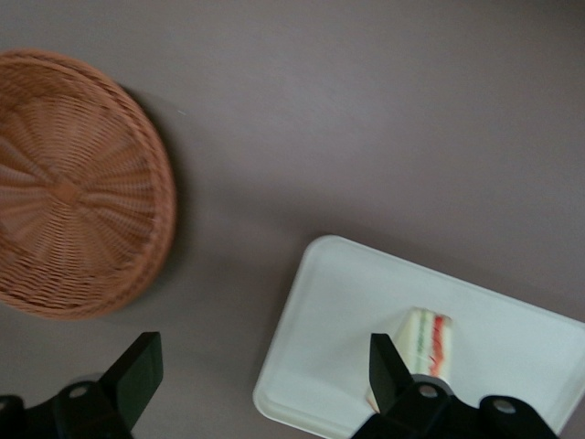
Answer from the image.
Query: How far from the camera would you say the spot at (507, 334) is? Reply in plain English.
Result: It's roughly 430 millimeters from the lens.
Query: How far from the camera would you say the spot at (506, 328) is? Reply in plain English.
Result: It's roughly 429 millimeters from the lens.
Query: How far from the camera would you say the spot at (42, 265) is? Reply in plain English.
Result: It's roughly 441 millimeters from the lens.
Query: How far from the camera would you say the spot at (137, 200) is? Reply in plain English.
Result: It's roughly 418 millimeters from the lens.
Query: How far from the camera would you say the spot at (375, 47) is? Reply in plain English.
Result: It's roughly 378 millimeters from the lens.
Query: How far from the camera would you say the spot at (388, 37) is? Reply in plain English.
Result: It's roughly 375 millimeters from the lens.
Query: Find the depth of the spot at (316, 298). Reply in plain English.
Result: That's 440 millimeters.
